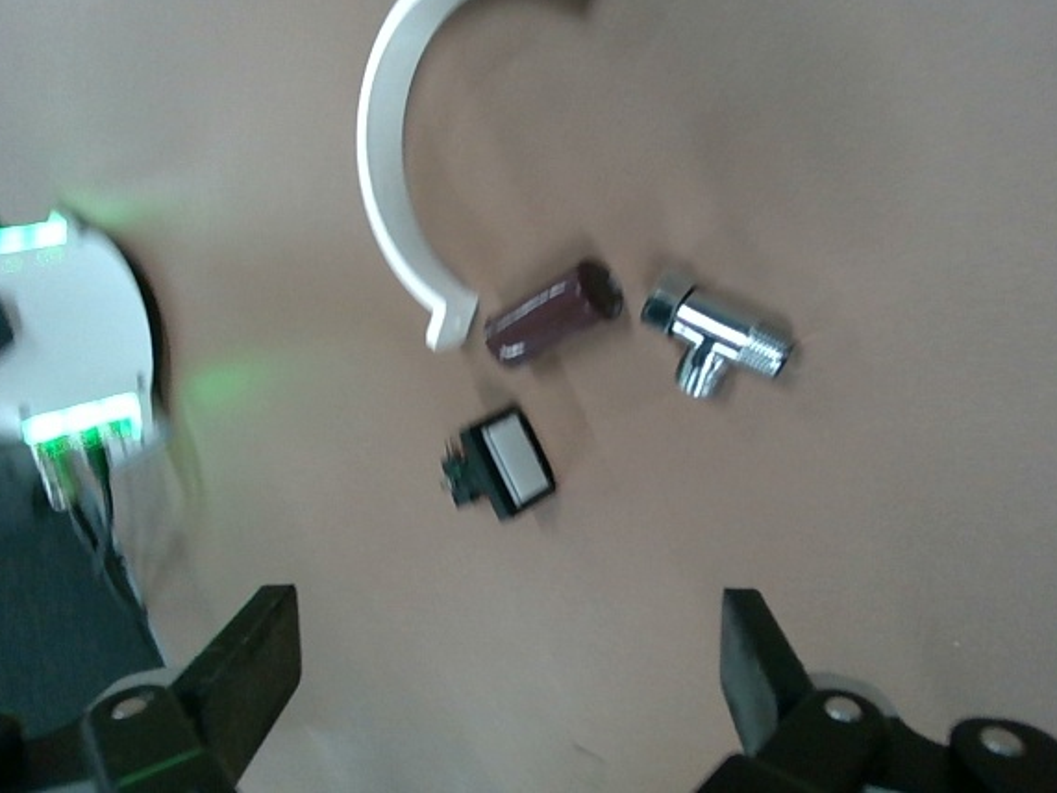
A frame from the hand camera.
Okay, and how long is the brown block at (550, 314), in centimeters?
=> 6.6
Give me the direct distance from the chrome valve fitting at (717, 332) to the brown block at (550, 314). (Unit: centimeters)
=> 7.4
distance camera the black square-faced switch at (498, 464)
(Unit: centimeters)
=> 34.7
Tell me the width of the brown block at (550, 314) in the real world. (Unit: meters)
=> 0.024
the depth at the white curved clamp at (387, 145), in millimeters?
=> 363
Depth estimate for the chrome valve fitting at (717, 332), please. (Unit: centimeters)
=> 27.7
